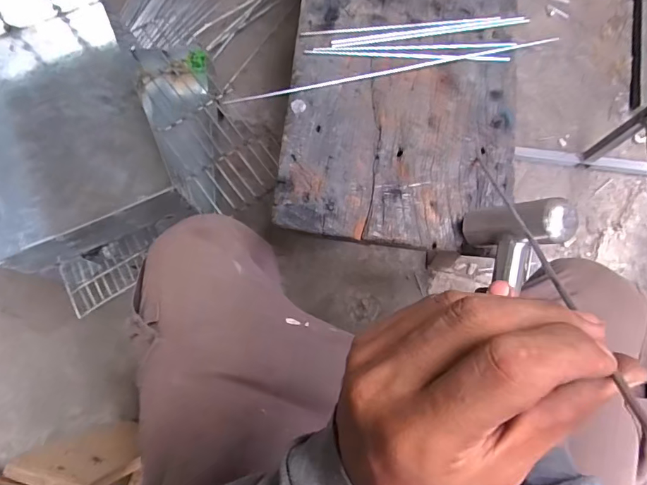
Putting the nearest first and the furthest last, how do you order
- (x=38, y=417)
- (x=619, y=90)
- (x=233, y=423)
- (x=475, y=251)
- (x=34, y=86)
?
(x=233, y=423)
(x=475, y=251)
(x=34, y=86)
(x=38, y=417)
(x=619, y=90)

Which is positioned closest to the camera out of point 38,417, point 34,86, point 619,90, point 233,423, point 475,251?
point 233,423

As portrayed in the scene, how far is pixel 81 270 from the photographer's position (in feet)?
2.056

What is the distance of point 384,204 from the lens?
441 mm

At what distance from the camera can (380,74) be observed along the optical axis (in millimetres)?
471

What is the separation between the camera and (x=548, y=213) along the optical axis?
0.342 meters

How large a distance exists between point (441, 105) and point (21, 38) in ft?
2.006

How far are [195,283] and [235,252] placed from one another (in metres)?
0.052

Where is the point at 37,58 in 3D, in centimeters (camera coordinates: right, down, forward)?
(-43.1, -27.8, 64.9)

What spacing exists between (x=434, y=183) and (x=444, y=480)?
1.115 feet

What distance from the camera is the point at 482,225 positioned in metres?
0.408

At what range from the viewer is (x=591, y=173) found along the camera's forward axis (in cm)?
86.7

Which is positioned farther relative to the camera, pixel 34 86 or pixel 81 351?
pixel 81 351

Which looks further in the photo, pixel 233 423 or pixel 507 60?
pixel 507 60

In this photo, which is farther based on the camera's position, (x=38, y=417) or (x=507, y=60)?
(x=38, y=417)

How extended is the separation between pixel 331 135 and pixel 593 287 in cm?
29.0

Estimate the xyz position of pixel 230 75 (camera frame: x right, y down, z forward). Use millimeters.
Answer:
(-191, -344, 887)

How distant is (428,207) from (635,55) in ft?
2.651

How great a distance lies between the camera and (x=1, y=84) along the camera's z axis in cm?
62.5

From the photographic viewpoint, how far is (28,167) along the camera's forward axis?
0.577 metres

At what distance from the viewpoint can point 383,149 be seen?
0.456 m

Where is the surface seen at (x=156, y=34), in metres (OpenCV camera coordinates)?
(-0.341, -0.425, 0.881)

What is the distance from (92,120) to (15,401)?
20.63 inches
